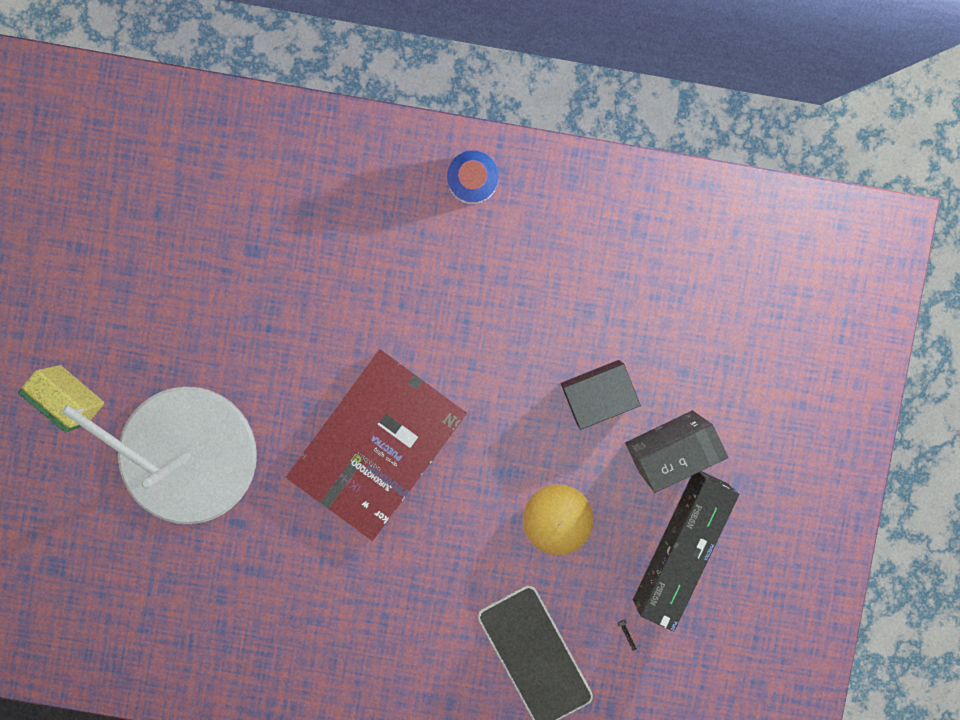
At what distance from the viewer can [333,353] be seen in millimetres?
2002

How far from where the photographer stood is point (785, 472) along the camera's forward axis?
6.599 feet

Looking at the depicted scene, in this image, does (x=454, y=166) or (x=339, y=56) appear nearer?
(x=454, y=166)

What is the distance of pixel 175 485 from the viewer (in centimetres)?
199.6

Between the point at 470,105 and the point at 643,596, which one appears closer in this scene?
the point at 643,596

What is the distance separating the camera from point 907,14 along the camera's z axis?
76.19 inches

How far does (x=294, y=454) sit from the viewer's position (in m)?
2.01

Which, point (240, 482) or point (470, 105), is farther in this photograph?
point (470, 105)

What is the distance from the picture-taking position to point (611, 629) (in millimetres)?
2021

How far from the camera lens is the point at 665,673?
2.02 meters

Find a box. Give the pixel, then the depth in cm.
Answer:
(684,549), 191.8 cm

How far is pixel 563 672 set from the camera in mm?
2016

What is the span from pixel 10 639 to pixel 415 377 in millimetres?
551

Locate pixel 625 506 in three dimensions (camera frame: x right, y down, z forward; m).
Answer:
(0.165, 0.166, 2.013)

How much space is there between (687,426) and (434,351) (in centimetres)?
30.2

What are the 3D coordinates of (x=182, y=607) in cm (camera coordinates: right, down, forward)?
(-33.7, 28.1, 201.8)

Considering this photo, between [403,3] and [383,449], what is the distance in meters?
0.84

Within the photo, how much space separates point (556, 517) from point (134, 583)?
1.601ft
